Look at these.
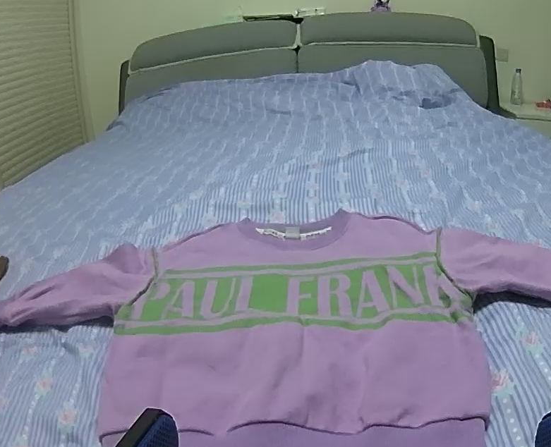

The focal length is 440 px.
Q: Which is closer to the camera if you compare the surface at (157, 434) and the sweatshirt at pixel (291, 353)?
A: surface at (157, 434)
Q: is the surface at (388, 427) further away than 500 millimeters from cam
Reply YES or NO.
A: NO
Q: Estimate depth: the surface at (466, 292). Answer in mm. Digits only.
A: 410
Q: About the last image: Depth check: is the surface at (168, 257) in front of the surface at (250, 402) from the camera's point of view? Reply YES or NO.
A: NO
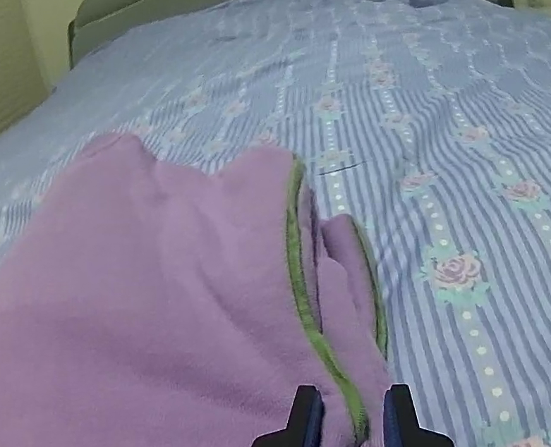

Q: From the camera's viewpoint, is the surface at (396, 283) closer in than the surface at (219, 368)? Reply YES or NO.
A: NO
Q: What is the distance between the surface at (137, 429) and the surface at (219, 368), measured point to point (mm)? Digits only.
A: 32
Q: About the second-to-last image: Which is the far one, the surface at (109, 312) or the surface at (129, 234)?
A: surface at (129, 234)
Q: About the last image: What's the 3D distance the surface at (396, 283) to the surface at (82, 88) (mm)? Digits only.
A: 1142
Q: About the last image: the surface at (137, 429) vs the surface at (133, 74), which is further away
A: surface at (133, 74)
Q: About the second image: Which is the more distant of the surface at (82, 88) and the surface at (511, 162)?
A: surface at (82, 88)
